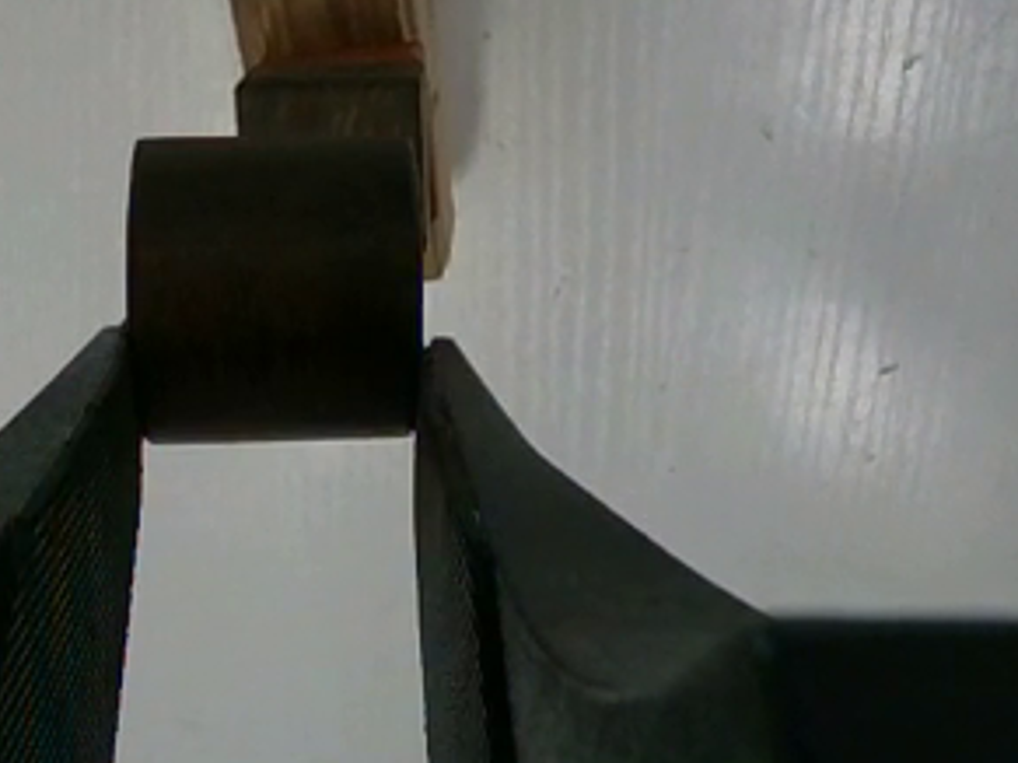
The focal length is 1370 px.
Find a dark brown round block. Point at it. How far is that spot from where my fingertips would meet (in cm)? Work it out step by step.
Where the fingertips would meet: at (279, 364), depth ≈ 14.9 cm
Dark brown round block: at (274, 246), depth ≈ 14.8 cm
Ahead = object depth - fingertip depth = 14.8 - 14.9 = -0.1 cm
Right of the fingertips ≈ -0.1 cm
Down from the fingertips ≈ -1.3 cm
Distance = sqrt(ahead^2 + right^2 + down^2) = sqrt((-0.1)^2 + (-0.1)^2 + (-1.3)^2) = 1.3 cm
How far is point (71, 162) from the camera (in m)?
0.32
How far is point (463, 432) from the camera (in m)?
0.12
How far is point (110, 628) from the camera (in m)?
0.13
